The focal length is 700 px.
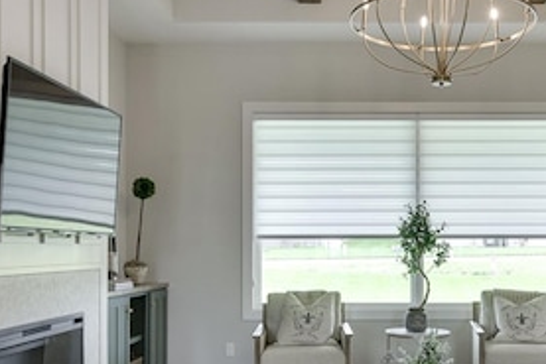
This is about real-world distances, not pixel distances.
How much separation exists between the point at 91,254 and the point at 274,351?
4.47ft

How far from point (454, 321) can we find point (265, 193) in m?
1.93

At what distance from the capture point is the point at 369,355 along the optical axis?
571 cm

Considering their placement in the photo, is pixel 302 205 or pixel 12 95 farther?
pixel 302 205

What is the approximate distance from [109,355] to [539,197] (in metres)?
3.59

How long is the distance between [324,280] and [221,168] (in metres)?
1.28

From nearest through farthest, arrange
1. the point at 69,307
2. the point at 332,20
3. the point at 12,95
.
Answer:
the point at 12,95
the point at 69,307
the point at 332,20

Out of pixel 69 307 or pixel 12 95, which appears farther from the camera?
pixel 69 307

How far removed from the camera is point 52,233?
3822 millimetres

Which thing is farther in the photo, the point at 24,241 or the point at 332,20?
the point at 332,20

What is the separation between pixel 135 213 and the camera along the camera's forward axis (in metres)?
6.16

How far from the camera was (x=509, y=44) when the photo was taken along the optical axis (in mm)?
5504

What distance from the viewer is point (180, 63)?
20.4 feet

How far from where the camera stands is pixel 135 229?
6.16 meters

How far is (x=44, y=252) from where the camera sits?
4051 millimetres

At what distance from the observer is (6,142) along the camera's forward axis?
330cm

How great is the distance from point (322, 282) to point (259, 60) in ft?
6.39

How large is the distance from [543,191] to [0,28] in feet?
13.6

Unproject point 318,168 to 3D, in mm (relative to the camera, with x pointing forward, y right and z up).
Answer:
(5982, 398, 110)

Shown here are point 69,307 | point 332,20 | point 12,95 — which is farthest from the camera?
point 332,20

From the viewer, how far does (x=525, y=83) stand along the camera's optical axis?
18.9 feet

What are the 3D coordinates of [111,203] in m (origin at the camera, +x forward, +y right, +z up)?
(4.52, -0.96, -0.15)

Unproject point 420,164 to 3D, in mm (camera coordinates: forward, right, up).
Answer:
(5825, 1251, 150)
